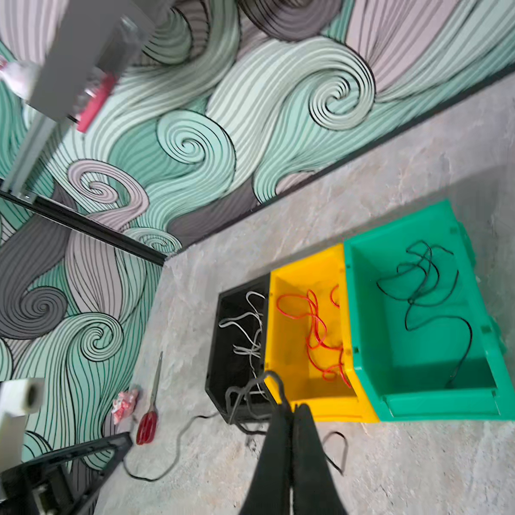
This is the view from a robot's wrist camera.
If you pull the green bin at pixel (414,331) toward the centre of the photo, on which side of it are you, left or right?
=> Left
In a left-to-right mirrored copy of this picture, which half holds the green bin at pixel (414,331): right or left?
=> Left
